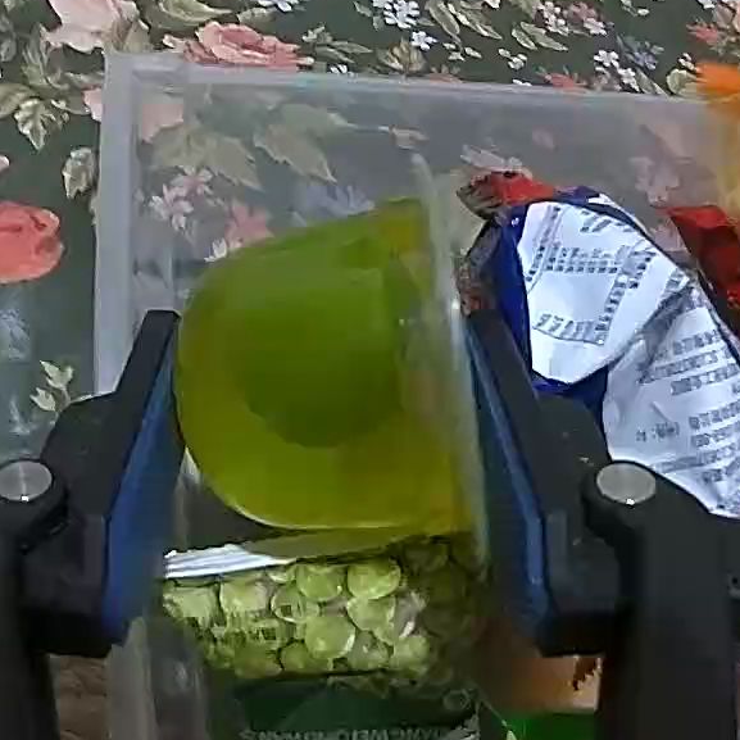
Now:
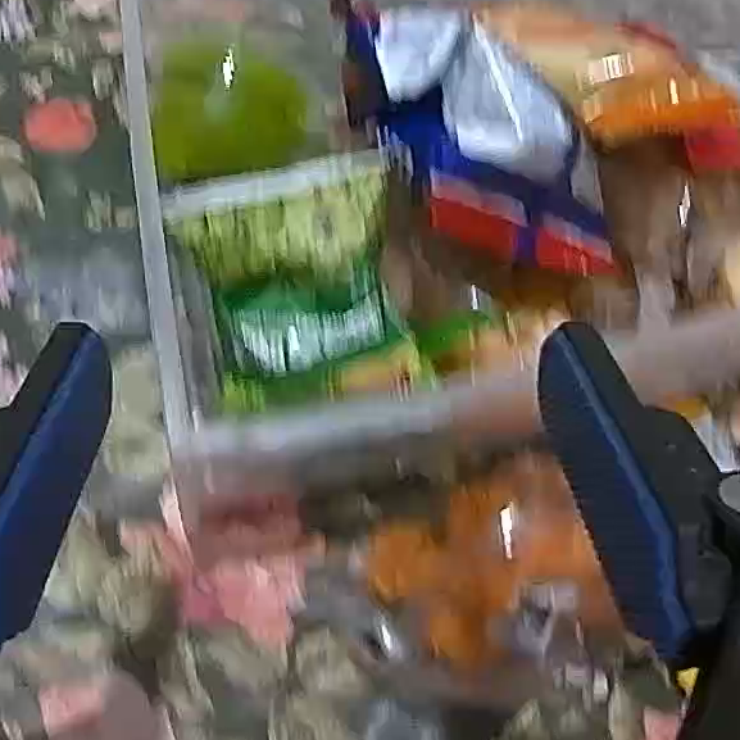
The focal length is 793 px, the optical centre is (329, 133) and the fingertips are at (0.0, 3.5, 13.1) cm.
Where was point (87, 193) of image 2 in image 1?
[40, 358]
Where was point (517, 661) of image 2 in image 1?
out of view
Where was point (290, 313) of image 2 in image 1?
[347, 729]
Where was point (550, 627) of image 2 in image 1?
out of view
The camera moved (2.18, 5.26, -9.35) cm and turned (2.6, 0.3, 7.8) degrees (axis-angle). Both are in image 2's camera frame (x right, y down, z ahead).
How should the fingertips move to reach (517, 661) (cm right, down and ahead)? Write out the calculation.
Same point in image 1: out of view, so can't triangulate
Depth by eye ≈ 15.5 cm
Right of the camera ≈ 4.5 cm
Down from the camera ≈ 12.7 cm
From the fingertips = (right, down, depth) − fingertips = (4.5, 12.7, 15.5) − (0.0, 3.5, 13.1) = (4.5, 9.2, 2.4) cm
Would closing now pinch that exact spot? no
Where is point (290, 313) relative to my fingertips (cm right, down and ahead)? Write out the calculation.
Same point in image 1: (347, 729)
Lens distortion: too large to triangulate
Depth by eye ≈ 19.0 cm
Right of the camera = (x − centre x) × depth ÷ focal length = (290 − 329) × 19.0 ÷ 793 = -0.9 cm
Down from the camera = (y − centre y) × depth ÷ focal length = (313 − 133) × 19.0 ÷ 793 = 4.3 cm
From the fingertips = (right, down, depth) − fingertips = (-0.9, 4.3, 19.0) − (0.0, 3.5, 13.1) = (-0.9, 0.8, 5.9) cm
Would closing now pinch that exact spot? no
